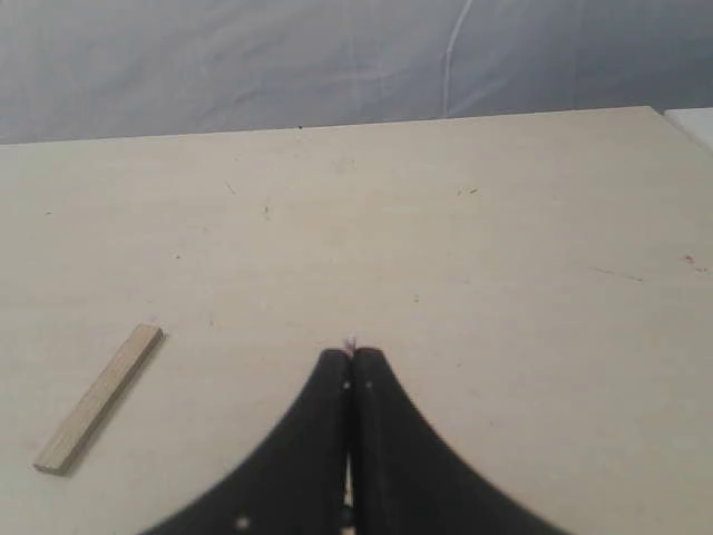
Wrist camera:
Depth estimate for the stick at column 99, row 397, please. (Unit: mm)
I'd say 343 mm.
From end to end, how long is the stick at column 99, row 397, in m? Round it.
I make the stick at column 99, row 397 about 0.11 m.
